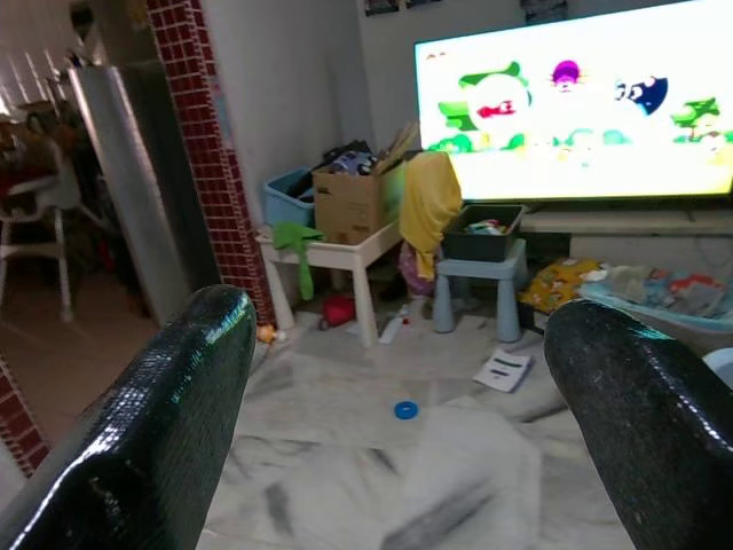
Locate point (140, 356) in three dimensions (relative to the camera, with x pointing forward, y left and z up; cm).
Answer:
(7.2, 3.6, -1.3)

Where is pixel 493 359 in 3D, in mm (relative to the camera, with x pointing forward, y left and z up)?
(1518, -398, -275)

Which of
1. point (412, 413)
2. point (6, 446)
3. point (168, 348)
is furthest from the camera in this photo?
point (412, 413)

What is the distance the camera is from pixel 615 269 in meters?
1.392

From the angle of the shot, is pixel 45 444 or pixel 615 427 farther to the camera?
pixel 45 444

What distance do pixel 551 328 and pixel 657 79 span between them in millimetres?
1908

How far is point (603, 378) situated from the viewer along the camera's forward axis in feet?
0.266

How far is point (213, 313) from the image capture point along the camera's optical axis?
0.086 m

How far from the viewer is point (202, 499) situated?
0.075 m

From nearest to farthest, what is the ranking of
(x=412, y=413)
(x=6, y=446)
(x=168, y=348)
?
(x=168, y=348) < (x=6, y=446) < (x=412, y=413)

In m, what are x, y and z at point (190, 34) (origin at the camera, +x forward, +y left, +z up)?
(1.441, 0.561, 0.748)

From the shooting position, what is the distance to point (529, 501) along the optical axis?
1.039 m

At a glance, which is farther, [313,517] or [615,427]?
[313,517]

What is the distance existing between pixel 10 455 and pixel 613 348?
1.311 metres

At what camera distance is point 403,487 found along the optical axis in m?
1.117

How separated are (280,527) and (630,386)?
1165mm

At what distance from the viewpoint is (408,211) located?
1531 millimetres

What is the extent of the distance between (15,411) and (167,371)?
123.9 cm

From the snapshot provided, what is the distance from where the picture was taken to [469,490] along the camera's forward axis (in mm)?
1083

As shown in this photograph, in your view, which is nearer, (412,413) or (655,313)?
(655,313)

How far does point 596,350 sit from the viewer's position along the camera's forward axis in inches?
3.30

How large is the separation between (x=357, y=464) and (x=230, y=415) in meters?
1.203
